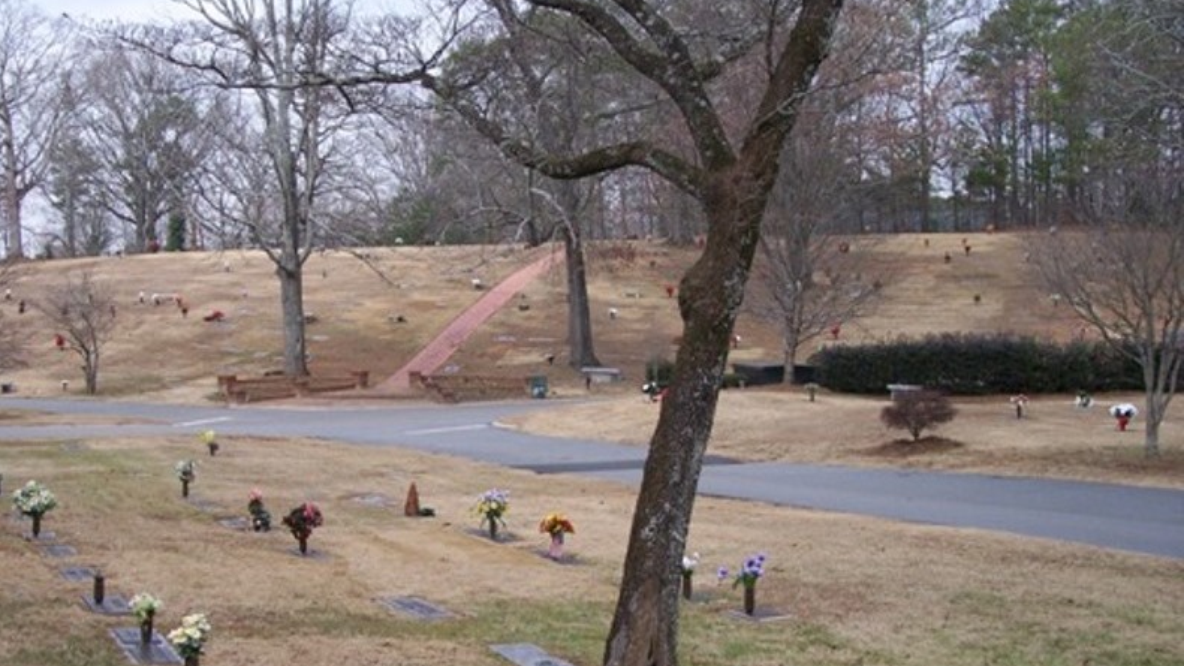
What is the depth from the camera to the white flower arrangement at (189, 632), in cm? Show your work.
Edge pixels: (188, 614), (188, 656)
True size parallel to the image plane ≈ 25.0 cm
Size in pixels = 656 − 614 = 42 px
Focal length ≈ 1380 px
Depth = focal length × true size / size in pixels = 1380 × 25.0 / 42 = 821.4 cm
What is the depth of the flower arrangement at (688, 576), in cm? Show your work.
Edge pixels: (690, 554), (690, 600)
True size parallel to the image plane ≈ 40.1 cm
Size in pixels = 600 − 554 = 46 px
Depth = focal length × true size / size in pixels = 1380 × 40.1 / 46 = 1203.0 cm
